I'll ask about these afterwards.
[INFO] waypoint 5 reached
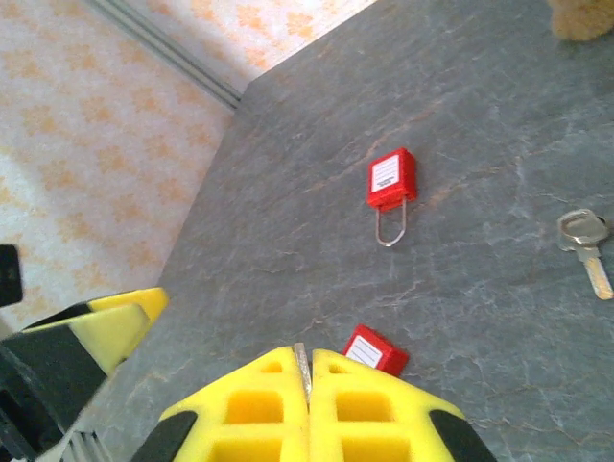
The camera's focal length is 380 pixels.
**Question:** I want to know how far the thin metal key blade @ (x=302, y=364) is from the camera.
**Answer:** 8.2cm

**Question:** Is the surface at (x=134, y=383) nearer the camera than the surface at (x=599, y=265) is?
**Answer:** no

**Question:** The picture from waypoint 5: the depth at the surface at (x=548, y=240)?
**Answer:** 22.2cm

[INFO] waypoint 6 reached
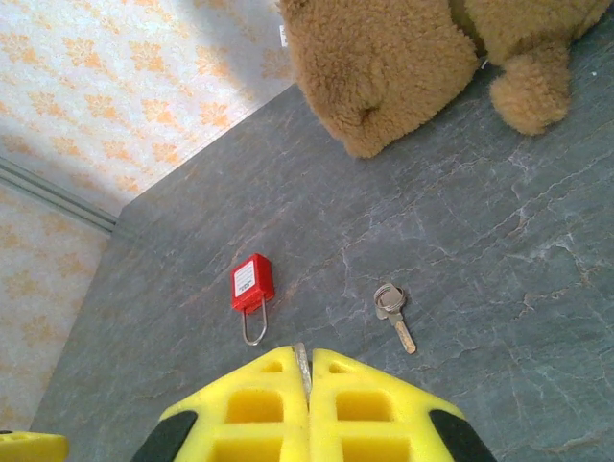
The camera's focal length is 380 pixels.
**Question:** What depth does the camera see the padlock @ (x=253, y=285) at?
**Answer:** 34.7cm

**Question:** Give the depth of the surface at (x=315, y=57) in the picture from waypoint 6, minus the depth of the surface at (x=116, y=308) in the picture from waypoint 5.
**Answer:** 5.4cm

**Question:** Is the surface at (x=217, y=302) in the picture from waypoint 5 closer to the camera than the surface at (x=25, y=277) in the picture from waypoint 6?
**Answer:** yes

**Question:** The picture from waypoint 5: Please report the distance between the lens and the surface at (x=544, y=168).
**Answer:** 24.3cm

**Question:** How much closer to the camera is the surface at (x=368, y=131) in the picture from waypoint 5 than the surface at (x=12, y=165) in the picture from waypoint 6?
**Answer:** 32.0cm

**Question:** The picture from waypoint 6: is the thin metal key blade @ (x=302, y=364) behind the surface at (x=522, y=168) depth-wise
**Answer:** no

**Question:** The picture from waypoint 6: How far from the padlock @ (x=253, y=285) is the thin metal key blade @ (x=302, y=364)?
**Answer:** 27.1cm

